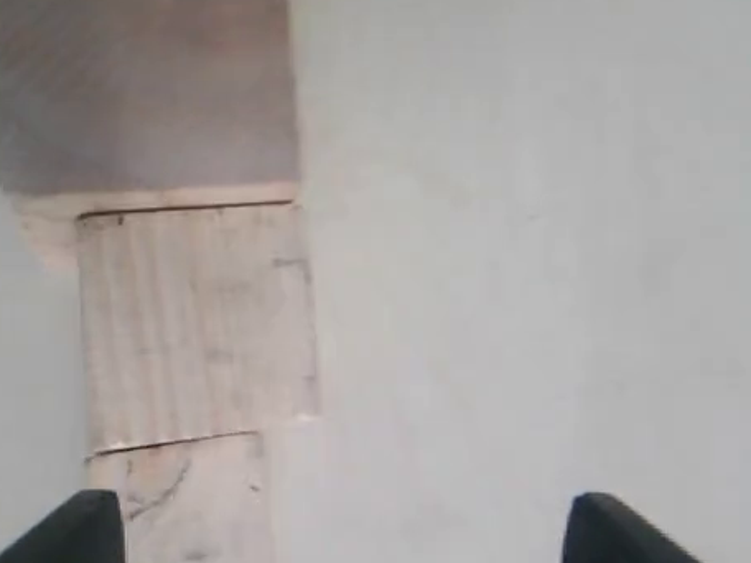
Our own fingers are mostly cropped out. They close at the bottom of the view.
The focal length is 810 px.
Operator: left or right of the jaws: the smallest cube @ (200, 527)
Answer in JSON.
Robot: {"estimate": "left"}
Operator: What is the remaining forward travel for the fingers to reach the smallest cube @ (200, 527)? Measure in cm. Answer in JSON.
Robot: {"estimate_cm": 4.2}
